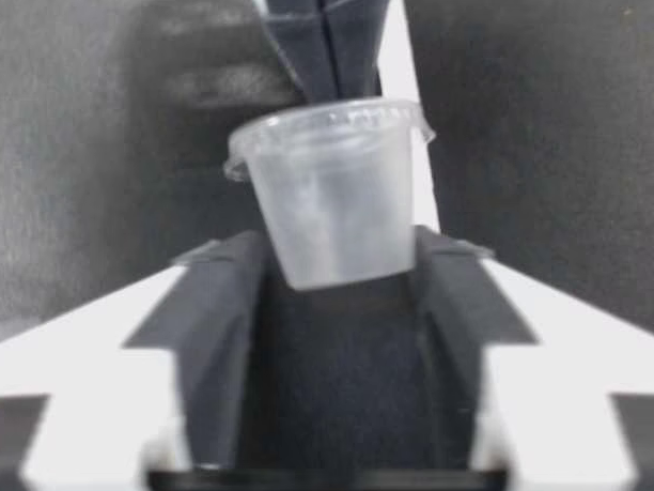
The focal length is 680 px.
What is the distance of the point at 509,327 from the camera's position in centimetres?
7.6

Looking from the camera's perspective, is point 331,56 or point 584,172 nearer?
point 331,56

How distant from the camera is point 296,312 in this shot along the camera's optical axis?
0.521 ft

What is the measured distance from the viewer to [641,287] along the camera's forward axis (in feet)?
0.496

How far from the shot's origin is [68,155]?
0.183 m

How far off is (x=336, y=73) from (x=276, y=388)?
0.071 metres

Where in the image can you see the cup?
(333, 198)

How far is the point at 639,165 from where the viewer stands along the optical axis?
161 mm

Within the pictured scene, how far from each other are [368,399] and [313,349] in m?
0.017

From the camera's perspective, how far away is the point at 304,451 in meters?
0.147

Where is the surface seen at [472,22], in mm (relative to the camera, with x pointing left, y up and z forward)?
(-39, 59, 181)

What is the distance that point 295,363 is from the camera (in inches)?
6.09

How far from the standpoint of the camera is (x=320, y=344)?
0.510ft

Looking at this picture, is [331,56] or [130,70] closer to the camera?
[331,56]

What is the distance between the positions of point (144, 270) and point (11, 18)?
94mm

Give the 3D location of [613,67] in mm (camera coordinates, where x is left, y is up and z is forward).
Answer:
(-72, 45, 171)

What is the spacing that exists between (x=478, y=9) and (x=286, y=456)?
12.4 cm
